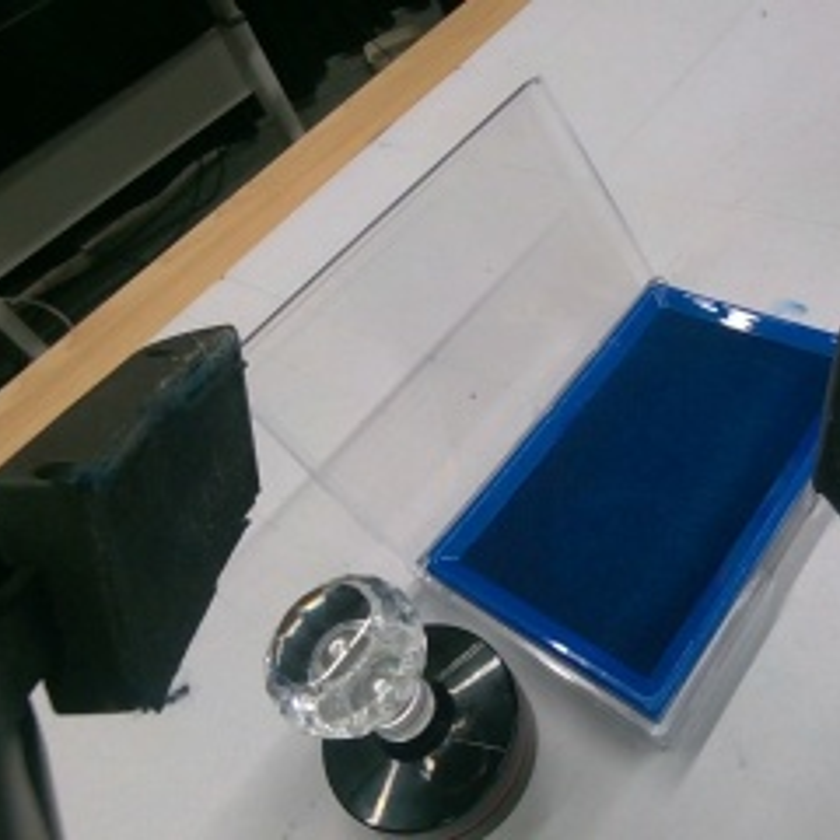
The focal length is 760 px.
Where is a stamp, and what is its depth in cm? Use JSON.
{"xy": [393, 701], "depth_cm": 15.8}
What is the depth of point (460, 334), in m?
0.245
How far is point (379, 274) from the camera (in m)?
0.218
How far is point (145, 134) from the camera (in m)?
1.587
